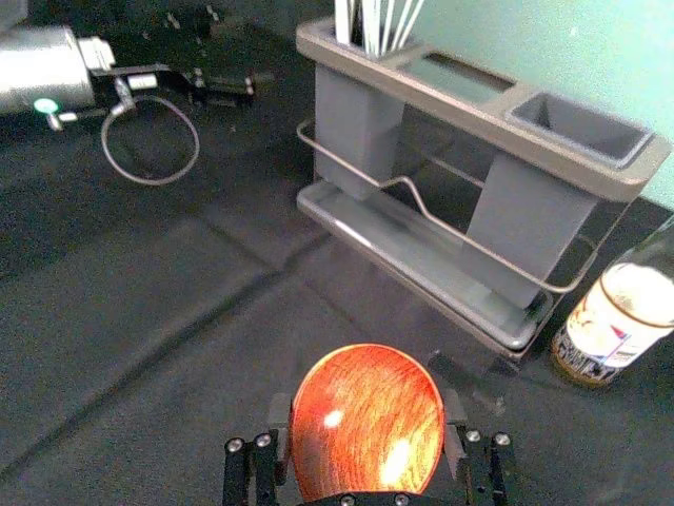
From the camera's viewpoint, the farther of the surface at x=627, y=288 and the surface at x=291, y=212 is the surface at x=291, y=212.
When the surface at x=135, y=135 and the surface at x=404, y=229 are compared by camera distance, the farther is the surface at x=135, y=135.
Comparing how far the surface at x=363, y=332 and the surface at x=636, y=201 are from the camera, the farther is the surface at x=636, y=201.
The direct distance between the surface at x=363, y=332 and the surface at x=627, y=288 works out to 6.8 in.
Straight-line distance, the surface at x=135, y=135 to the surface at x=291, y=212: 8.7 in.
The distance from the camera to the surface at x=32, y=364 is 11.6 in.
